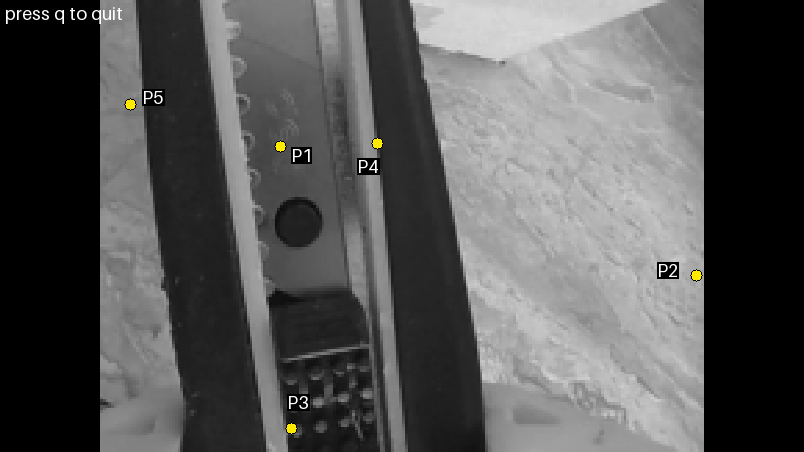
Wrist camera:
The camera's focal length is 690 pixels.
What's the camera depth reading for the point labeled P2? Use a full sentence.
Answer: The point labeled P2 has a depth from the camera of 28.9 centimeters.
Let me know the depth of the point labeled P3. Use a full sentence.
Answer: The camera depth at the point labeled P3 is 7.8 centimeters.
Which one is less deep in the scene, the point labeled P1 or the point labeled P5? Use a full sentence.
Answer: Between the point labeled P5 and the point labeled P1, the nearer to the camera turns out to be the point labeled P1.
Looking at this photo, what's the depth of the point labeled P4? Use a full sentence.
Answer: The distance from the camera to the point labeled P4 is 7.5 centimeters.
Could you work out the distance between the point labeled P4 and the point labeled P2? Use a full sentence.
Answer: The distance from the point labeled P4 to the point labeled P2 is 24.6 centimeters.
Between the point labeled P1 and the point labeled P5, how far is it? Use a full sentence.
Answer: The distance separating the point labeled P5 and the point labeled P1 is roughly 16.6 centimeters.
